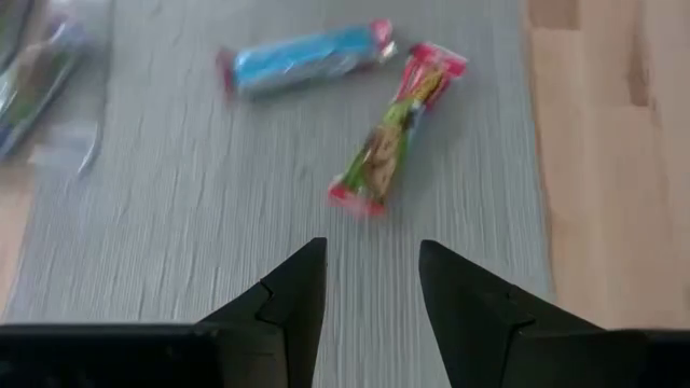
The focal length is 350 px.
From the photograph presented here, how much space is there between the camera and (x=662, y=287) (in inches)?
9.51

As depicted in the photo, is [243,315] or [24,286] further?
[24,286]

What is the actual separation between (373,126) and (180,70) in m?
0.162

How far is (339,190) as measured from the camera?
24.1 centimetres

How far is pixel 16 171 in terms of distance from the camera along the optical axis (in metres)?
0.255

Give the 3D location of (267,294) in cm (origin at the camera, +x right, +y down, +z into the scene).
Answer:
(-1.6, 1.9, 7.0)

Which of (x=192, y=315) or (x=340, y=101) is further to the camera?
(x=340, y=101)

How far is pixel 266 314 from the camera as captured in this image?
6.2 centimetres

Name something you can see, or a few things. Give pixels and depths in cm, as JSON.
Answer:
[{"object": "blue bar", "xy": [307, 58], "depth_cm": 25.5}]

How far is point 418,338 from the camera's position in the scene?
0.226 metres

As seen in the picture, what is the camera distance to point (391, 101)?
0.275 meters

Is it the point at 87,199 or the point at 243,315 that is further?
the point at 87,199

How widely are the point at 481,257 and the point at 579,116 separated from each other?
0.146 meters

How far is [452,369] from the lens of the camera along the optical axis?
8.4 centimetres

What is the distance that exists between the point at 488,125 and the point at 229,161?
20.0 centimetres

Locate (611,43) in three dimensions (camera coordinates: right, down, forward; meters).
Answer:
(0.228, -0.133, 0.298)

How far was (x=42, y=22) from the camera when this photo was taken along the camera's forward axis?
28.0 cm

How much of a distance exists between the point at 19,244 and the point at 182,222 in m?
0.114
